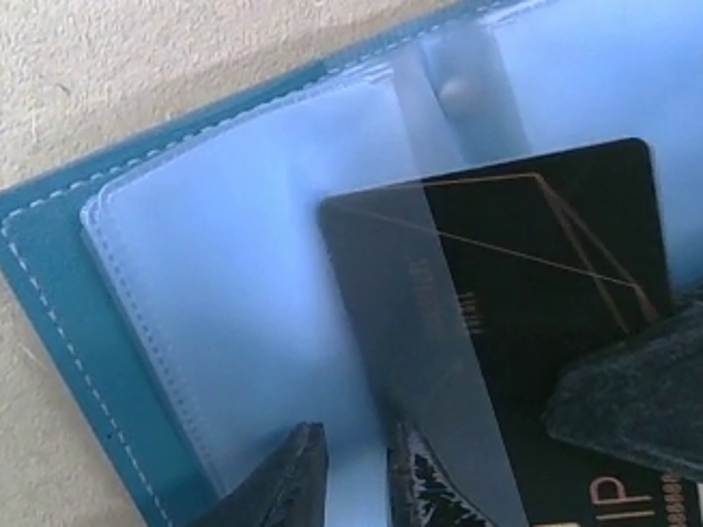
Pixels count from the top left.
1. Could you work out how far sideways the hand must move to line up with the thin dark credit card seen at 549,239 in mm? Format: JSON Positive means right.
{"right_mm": 32}
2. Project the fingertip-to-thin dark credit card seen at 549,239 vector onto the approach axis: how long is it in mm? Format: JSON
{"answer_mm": 15}
